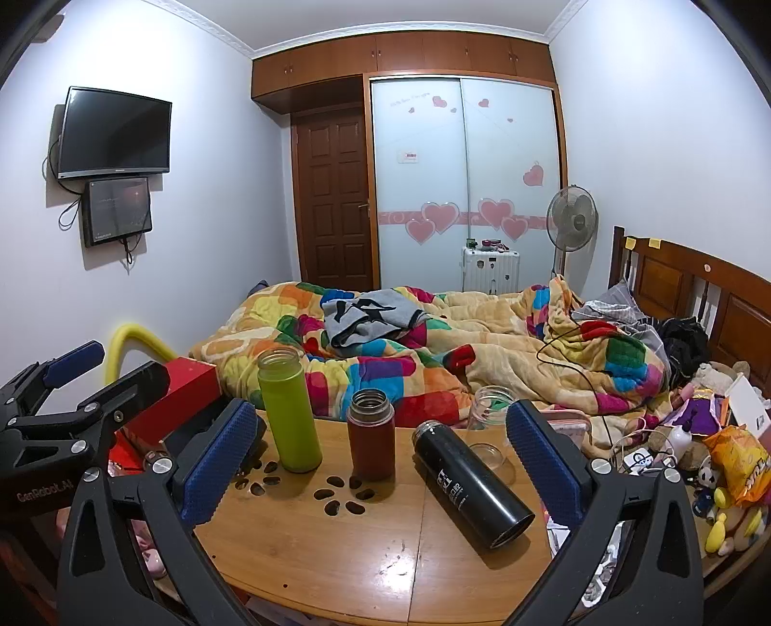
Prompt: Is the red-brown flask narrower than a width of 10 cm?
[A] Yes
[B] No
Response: A

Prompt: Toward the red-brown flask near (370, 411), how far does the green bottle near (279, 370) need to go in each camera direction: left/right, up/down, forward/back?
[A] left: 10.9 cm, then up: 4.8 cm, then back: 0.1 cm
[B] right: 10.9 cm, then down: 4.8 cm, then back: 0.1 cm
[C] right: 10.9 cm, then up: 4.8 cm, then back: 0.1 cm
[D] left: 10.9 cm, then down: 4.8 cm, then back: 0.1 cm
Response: B

